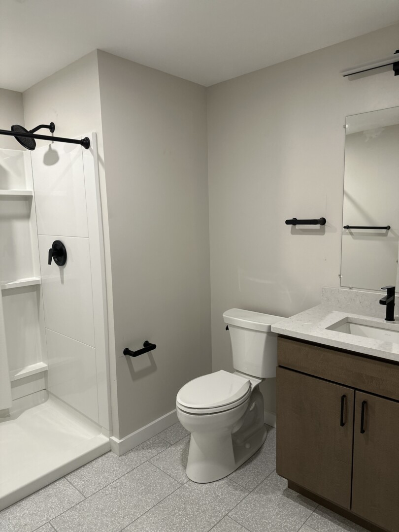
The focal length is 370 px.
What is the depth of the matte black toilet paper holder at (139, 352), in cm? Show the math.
Edge pixels: (123, 355), (155, 344)
Real size ~ 20.3 cm
Apparent size = sqrt((155 - 123)**2 + (355 - 344)**2) = 34 px
Distance from the camera = focal length * real size / apparent size = 370 * 20.3 / 34 = 220.9 cm
